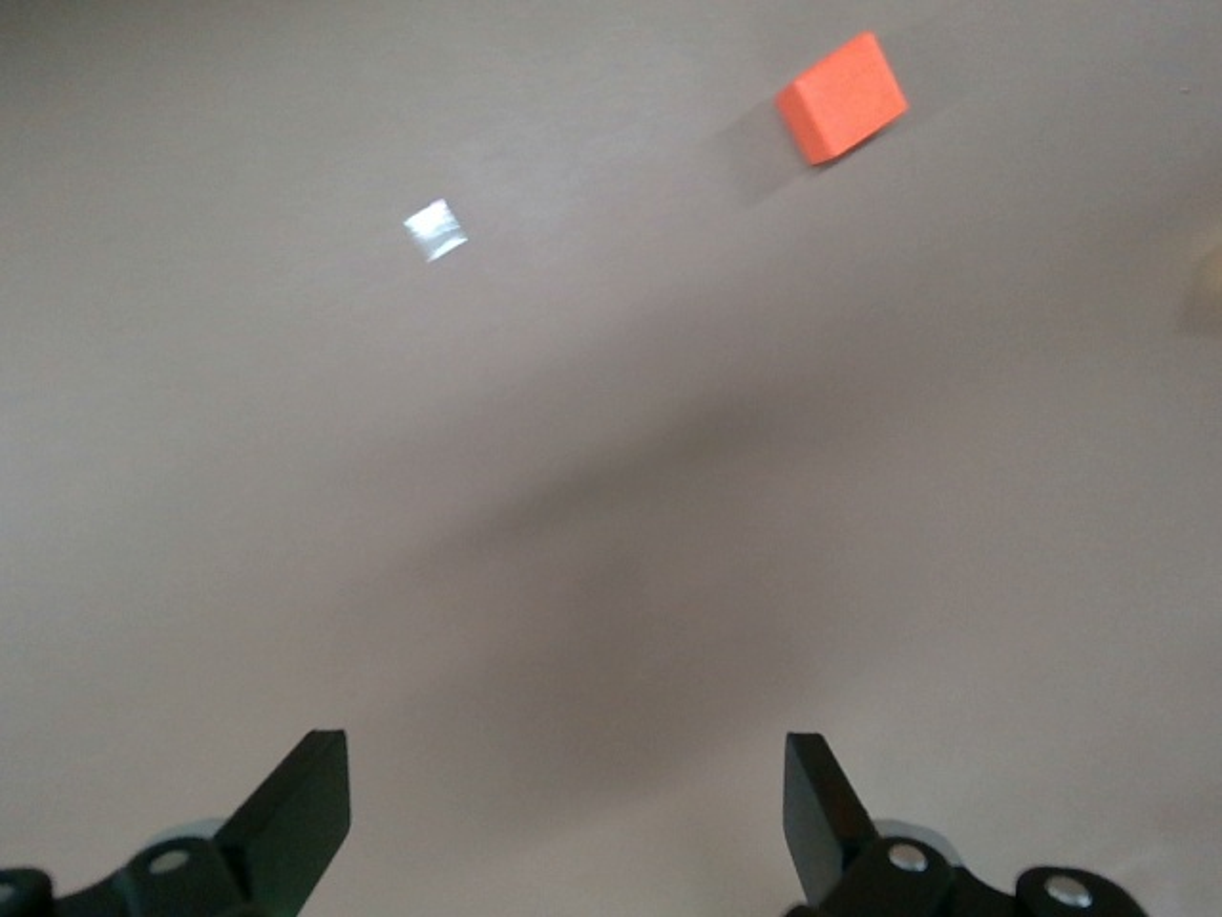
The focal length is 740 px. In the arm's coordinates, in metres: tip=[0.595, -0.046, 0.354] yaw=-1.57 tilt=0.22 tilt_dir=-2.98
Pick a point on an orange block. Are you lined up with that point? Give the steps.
Orange block: at (846, 96)
Where the gripper would land: (580, 398)
Offset right in the image ≈ 0.161 m
Offset up in the image ≈ 0.182 m
Image right, in the arm's axes = (cos(yaw), sin(yaw)) = (cos(-1.57), sin(-1.57)) = (0.001, -1.000)
Image up, in the arm's axes = (-sin(yaw), cos(yaw)) = (1.000, 0.001)
Move = offset right × image right + offset up × image up = 0.161 × (0.001, -1.000) + 0.182 × (1.000, 0.001) = (0.182, -0.161) m
Target = tip + move = (0.595, -0.046) + (0.182, -0.161) = (0.777, -0.207) m
Length of the move = √(0.182² + (-0.161)²) = 0.243 m
Lined up (within 0.02 m)? 0.243 ≥ 0.02, so no
